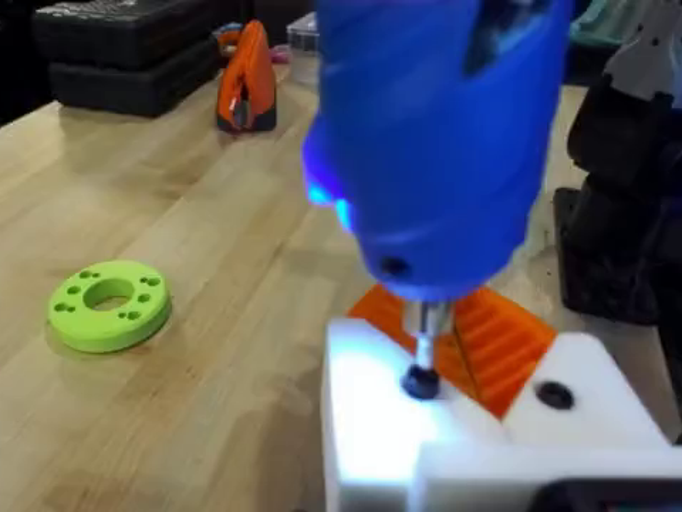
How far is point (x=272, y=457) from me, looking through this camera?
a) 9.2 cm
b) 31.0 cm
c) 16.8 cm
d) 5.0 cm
b

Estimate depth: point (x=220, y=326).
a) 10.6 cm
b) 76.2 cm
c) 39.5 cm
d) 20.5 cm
c

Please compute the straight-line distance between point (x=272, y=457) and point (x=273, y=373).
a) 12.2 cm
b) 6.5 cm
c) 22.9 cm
b

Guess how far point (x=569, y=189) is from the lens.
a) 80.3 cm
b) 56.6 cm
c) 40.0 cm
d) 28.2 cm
b

